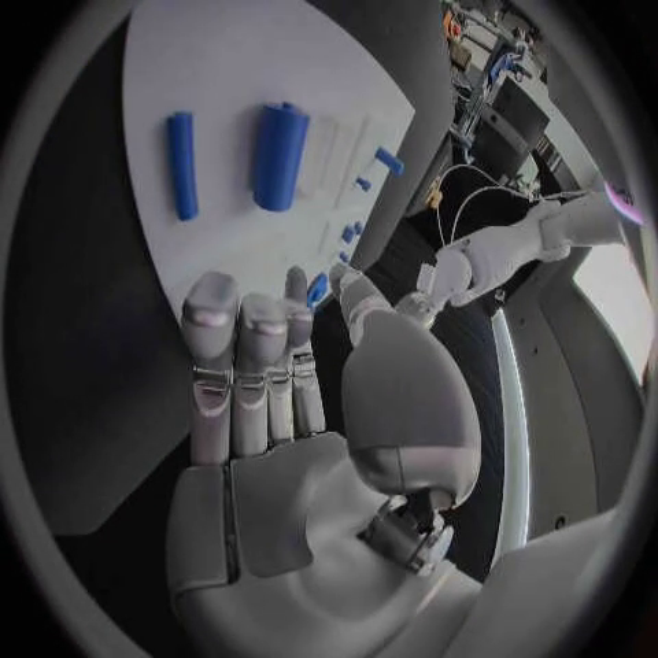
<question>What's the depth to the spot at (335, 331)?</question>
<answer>Roughly 104.6 centimetres.</answer>
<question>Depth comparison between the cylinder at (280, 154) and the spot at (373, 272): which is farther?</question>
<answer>Probably the spot at (373, 272).</answer>
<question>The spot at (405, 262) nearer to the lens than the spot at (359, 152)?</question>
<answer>no</answer>
